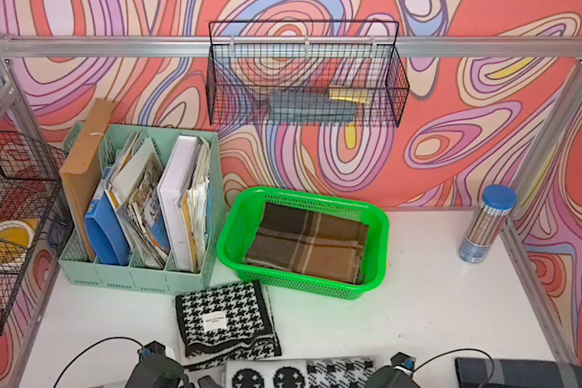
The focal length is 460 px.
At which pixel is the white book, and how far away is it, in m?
(184, 184), 0.906 m
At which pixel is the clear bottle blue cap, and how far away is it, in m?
(498, 200), 0.981 m
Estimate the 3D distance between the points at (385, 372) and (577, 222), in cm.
64.2
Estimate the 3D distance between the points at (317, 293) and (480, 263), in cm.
41.4
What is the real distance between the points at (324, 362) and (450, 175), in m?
0.62
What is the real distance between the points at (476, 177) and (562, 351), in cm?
46.7
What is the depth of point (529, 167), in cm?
113.4
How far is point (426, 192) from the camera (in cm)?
123.3
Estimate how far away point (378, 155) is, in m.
1.15
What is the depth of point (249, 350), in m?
0.93
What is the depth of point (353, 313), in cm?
103.0
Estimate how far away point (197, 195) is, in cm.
90.4
